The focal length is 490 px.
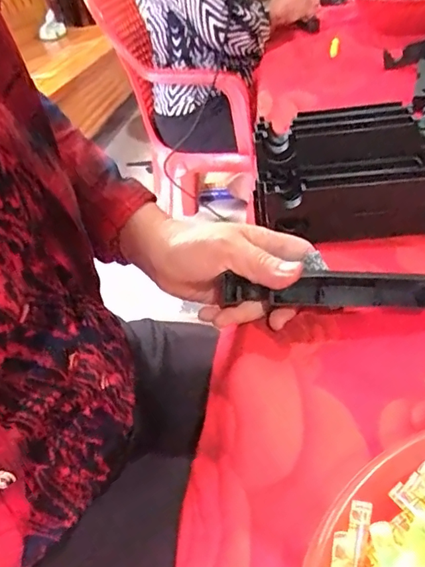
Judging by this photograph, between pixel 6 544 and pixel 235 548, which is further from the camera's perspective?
pixel 6 544

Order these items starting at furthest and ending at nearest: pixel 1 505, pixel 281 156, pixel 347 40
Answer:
pixel 347 40
pixel 281 156
pixel 1 505

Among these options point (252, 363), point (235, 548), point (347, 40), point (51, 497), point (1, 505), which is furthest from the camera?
point (347, 40)

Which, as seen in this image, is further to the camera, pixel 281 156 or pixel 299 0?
pixel 299 0

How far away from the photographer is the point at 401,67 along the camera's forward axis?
0.871 meters

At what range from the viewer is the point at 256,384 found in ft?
1.093

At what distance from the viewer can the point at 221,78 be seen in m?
1.050

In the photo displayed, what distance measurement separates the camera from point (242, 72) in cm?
108.4

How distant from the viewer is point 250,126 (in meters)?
1.060

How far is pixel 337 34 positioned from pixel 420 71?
28.1cm

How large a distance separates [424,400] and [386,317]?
0.088m

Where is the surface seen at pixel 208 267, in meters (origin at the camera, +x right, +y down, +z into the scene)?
(-0.002, -0.010, 0.363)

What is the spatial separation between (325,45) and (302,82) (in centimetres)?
10.8

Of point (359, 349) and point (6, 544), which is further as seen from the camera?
point (359, 349)

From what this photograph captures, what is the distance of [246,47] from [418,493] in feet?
3.192

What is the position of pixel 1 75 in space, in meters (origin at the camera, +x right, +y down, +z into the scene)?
(-0.097, -0.095, 0.258)

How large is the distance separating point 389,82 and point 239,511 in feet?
2.752

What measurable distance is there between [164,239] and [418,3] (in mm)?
908

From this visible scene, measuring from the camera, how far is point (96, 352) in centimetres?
35.6

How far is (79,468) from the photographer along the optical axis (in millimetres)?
314

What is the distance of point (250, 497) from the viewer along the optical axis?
26.0cm

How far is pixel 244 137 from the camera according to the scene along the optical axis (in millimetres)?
1083

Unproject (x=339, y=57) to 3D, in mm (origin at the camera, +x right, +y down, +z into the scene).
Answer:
(257, -441, 1021)
